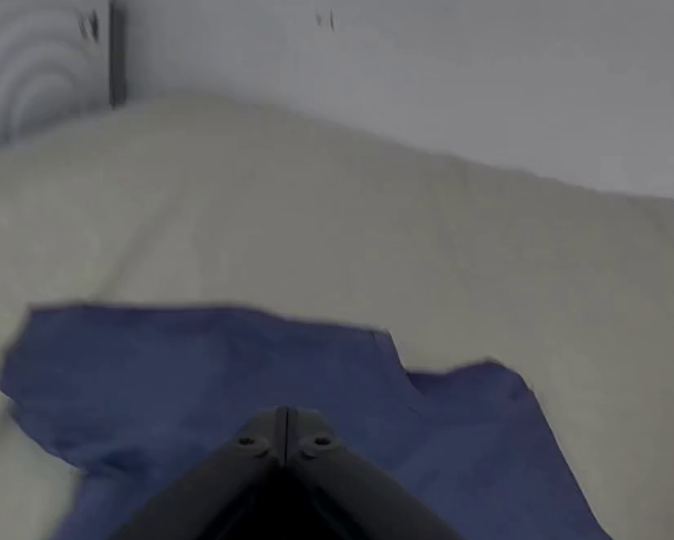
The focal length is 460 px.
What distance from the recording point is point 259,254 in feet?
1.816

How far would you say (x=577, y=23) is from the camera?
90.1 centimetres

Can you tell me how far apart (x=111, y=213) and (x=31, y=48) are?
622mm

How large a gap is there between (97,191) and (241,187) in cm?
22.3

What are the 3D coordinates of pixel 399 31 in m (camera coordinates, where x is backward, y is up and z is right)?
(-1.021, 0.573, 0.163)

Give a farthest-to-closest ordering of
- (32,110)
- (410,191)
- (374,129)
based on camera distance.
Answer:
1. (374,129)
2. (32,110)
3. (410,191)

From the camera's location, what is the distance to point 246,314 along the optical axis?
446 millimetres

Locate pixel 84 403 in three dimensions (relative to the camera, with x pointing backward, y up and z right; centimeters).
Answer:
(-31.9, -11.1, -19.3)

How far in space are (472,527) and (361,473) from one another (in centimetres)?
28.6

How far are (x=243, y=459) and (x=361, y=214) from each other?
24.18 inches

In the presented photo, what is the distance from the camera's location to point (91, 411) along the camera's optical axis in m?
0.315

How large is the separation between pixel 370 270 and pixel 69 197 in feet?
1.422

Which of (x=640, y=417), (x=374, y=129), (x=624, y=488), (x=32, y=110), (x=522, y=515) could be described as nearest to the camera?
(x=522, y=515)

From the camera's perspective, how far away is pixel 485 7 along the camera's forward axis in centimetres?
94.1

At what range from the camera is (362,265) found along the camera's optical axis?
1.873 ft

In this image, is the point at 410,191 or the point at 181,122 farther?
the point at 181,122

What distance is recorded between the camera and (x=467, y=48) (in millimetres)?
1002

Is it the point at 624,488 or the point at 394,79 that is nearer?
the point at 624,488

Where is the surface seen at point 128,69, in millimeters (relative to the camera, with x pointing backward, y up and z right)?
(-1237, 614, -642)

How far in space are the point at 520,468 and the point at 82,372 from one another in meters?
0.377

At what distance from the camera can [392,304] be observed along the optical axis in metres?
0.514

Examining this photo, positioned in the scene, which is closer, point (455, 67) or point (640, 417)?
point (640, 417)

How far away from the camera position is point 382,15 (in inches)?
39.83
